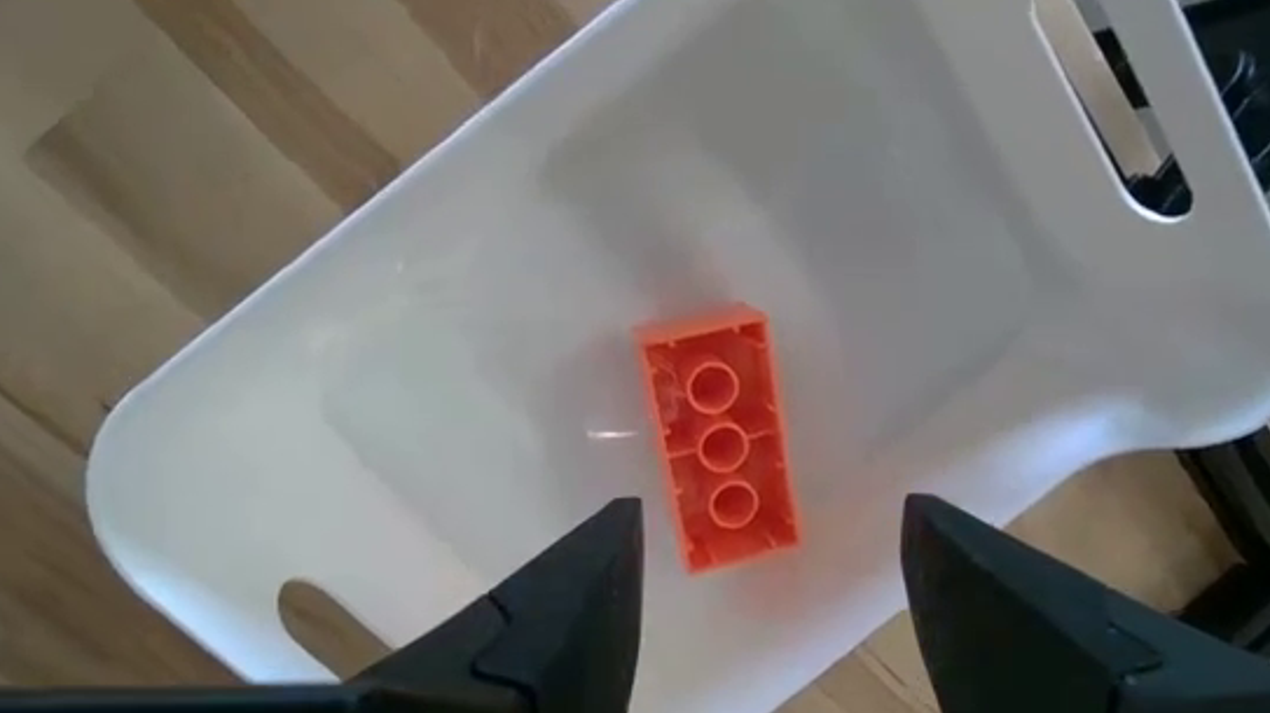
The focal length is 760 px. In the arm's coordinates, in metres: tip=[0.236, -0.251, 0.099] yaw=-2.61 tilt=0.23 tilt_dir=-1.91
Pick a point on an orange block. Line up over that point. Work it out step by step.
Orange block: pixel (707, 351)
Where the gripper would land: (694, 400)
Gap right in the image ~ 0.004 m
Gap up in the image ~ 0.011 m
Image right, in the arm's axes = (cos(yaw), sin(yaw)) = (cos(-2.61), sin(-2.61)) = (-0.862, -0.507)
Image up, in the arm's axes = (-sin(yaw), cos(yaw)) = (0.507, -0.862)
Move = gap right * image right + gap up * image up = 0.004 * (-0.862, -0.507) + 0.011 * (0.507, -0.862) = (0.002, -0.012) m
Target = tip + move = (0.236, -0.251) + (0.002, -0.012) = (0.238, -0.263) m
Length of the move = sqrt(0.002**2 + (-0.012)**2) = 0.012 m
Lined up before the move (within 0.02 m)? 0.012 < 0.02, so yes
